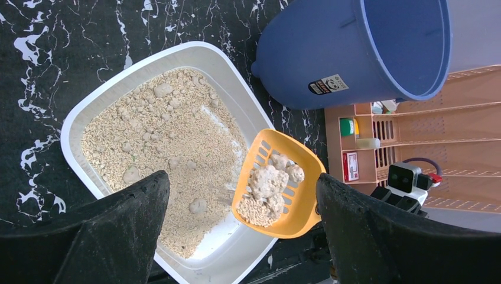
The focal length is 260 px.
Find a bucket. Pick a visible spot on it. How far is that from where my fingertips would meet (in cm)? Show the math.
Where the fingertips would meet: at (241, 175), depth ≈ 14.9 cm
Bucket: at (350, 51), depth ≈ 32.4 cm
Forward = object depth - fingertip depth = 32.4 - 14.9 = 17.5 cm
Right of the fingertips ≈ 13.6 cm
Down from the fingertips ≈ -13.6 cm
Total distance = √(forward² + right² + down²) = √(17.5² + 13.6² + (-13.6)²) = 26.0 cm
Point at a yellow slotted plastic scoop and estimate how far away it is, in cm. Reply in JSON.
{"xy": [299, 217], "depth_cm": 29.3}
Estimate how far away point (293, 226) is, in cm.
28.7
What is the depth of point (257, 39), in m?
0.547
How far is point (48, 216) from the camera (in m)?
0.349
